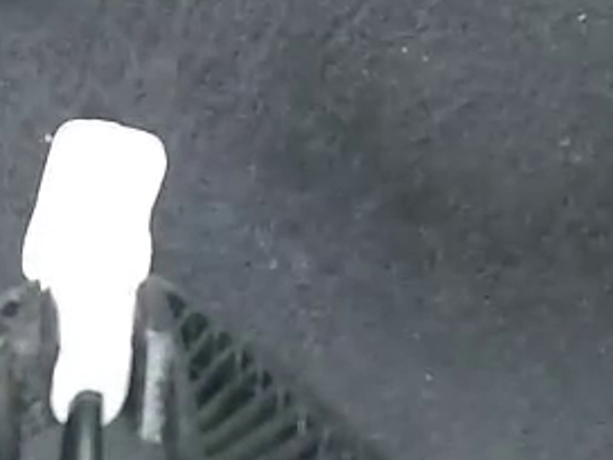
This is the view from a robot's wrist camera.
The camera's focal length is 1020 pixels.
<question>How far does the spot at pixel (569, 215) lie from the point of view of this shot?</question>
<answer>20.2 centimetres.</answer>
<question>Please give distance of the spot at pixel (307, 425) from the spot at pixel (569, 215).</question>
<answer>11.1 centimetres.</answer>
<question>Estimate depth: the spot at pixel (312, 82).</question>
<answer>18.6 centimetres.</answer>
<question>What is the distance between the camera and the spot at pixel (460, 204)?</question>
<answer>19.7 centimetres.</answer>
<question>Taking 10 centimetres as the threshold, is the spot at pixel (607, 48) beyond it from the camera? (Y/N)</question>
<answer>Y.</answer>
